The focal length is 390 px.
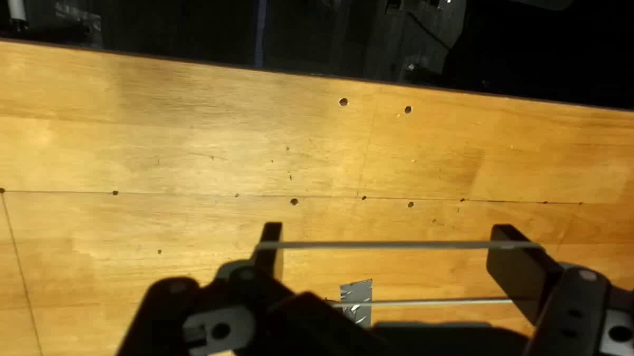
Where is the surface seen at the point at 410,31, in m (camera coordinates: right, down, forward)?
(0.326, -0.515, 1.366)

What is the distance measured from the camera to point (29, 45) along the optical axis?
34.5 centimetres

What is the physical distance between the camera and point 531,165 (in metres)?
0.547

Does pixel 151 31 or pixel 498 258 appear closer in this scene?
pixel 498 258

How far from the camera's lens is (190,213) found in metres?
0.449

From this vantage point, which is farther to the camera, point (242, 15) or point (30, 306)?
point (242, 15)

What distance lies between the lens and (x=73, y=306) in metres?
0.463

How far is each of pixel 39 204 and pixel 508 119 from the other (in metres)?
0.557

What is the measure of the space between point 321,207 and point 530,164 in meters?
0.305

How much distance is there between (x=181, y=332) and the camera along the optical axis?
9.0 centimetres

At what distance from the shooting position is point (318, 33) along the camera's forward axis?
128.8 cm

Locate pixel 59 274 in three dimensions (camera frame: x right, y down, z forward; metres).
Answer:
(-0.295, 0.111, 0.441)

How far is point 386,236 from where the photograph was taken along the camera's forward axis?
537mm

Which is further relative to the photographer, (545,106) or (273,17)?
(273,17)

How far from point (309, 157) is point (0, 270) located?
364 millimetres

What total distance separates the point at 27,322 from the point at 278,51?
3.390ft

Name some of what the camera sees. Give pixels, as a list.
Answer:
- thin pale rubber band (344, 245)

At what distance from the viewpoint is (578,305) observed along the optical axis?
9.5 centimetres
